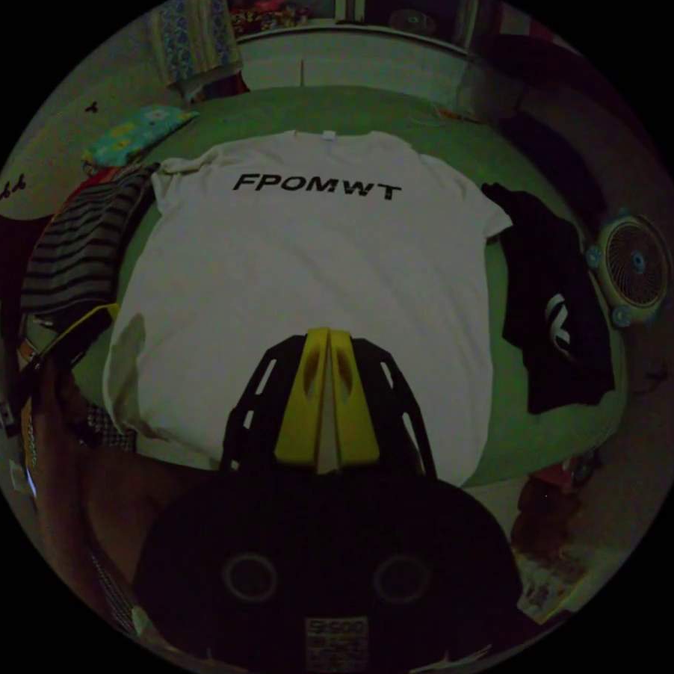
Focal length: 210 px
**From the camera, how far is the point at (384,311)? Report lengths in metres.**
The scene depth at the point at (384,311) is 0.256m.

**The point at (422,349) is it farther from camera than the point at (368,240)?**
No

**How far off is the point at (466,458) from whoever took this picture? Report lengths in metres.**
The point at (466,458) lies at roughly 0.211m from the camera.

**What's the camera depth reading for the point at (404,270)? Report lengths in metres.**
The distance from the camera to the point at (404,270) is 0.271m.

